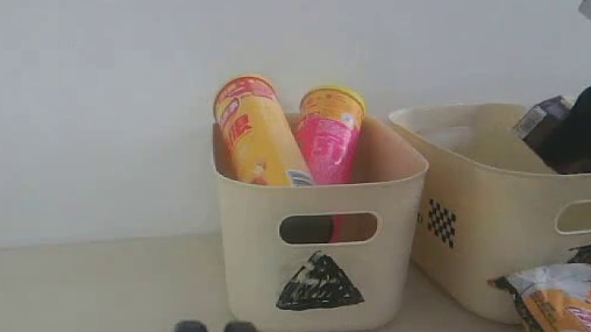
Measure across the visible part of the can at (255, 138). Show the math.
Actual span ≈ 6.2 cm
Edges: (228, 150), (288, 124)
Span in the image = √((288 − 228)² + (150 − 124)²) = 65 px
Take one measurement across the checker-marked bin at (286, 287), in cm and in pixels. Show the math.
Actual span ≈ 15.4 cm
Edges: (222, 231), (414, 221)
Span in the image = √((414 − 222)² + (231 − 221)²) = 192 px
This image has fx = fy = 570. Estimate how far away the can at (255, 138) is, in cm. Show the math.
Depth = focal length × actual span ÷ span in the image = 570 × 6.2 ÷ 65 = 54.4 cm
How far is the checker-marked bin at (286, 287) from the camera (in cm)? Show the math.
Depth = focal length × actual span ÷ span in the image = 570 × 15.4 ÷ 192 = 45.7 cm
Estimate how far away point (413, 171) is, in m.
0.48
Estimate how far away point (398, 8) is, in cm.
59.5
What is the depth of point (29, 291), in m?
0.60
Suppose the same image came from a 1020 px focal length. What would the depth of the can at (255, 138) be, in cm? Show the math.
Depth = focal length × actual span ÷ span in the image = 1020 × 6.2 ÷ 65 = 97.3 cm
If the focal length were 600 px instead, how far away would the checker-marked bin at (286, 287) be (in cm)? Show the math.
Depth = focal length × actual span ÷ span in the image = 600 × 15.4 ÷ 192 = 48.1 cm
